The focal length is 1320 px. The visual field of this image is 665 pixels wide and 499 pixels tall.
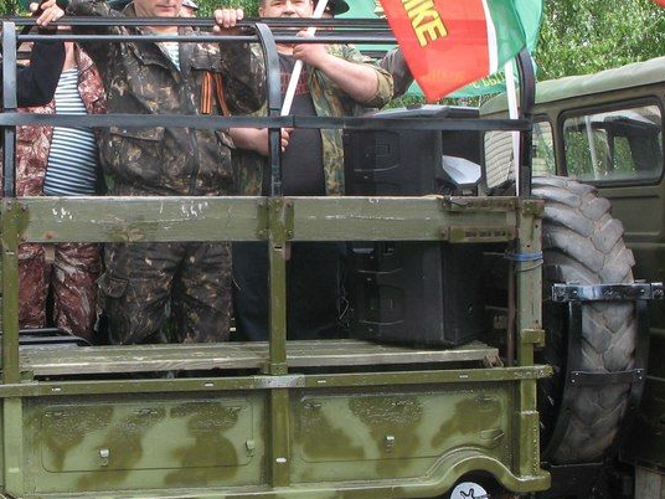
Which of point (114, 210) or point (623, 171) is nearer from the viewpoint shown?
point (114, 210)

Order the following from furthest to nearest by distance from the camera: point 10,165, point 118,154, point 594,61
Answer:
point 594,61, point 118,154, point 10,165

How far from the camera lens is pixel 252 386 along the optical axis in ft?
13.6

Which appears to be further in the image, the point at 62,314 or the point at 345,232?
the point at 62,314

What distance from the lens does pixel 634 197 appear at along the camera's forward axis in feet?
16.8

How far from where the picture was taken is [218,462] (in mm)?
4163

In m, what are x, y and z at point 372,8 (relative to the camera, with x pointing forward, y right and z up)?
(7.12, 0.22, 1.30)

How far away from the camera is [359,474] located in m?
4.32

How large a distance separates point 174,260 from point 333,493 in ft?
3.39

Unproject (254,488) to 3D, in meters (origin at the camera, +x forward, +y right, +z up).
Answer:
(4.19, -0.25, -0.74)

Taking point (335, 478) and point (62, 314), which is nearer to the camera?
point (335, 478)

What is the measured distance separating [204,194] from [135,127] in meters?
0.58

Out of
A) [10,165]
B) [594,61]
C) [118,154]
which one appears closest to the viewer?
[10,165]

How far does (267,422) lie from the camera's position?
13.8 ft

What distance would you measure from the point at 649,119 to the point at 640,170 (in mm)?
192

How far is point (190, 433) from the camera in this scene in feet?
13.5

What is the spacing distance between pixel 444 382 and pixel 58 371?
125 cm

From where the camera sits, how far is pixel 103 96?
5.59 metres

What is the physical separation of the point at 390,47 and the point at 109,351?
1.74m

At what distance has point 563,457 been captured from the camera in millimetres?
4818

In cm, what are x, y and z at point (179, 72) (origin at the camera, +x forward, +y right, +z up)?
(490, -57, 66)

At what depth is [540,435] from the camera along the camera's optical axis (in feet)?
15.6

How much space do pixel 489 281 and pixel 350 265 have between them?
577 millimetres
